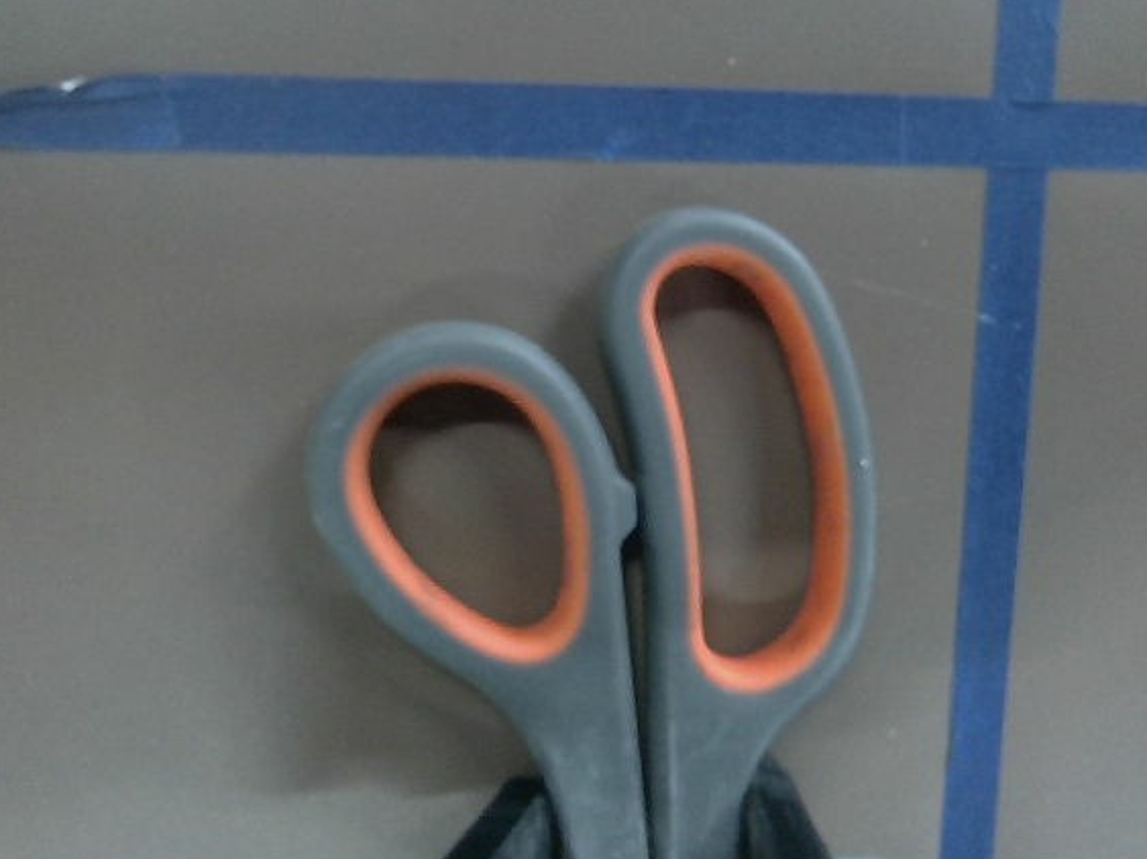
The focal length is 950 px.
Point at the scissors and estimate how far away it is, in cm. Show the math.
Location: (648, 784)
Opposite edges: (482, 691), (867, 435)
Size in pixels = sqrt((867 - 482)**2 + (691 - 435)**2) = 462 px
Real size ~ 6.9 cm
Depth = focal length * real size / size in pixels = 950 * 6.9 / 462 = 14.2 cm
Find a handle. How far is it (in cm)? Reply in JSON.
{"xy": [726, 703], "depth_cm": 13.8}
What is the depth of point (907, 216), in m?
0.143
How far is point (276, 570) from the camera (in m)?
0.138
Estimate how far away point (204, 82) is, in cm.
12.6
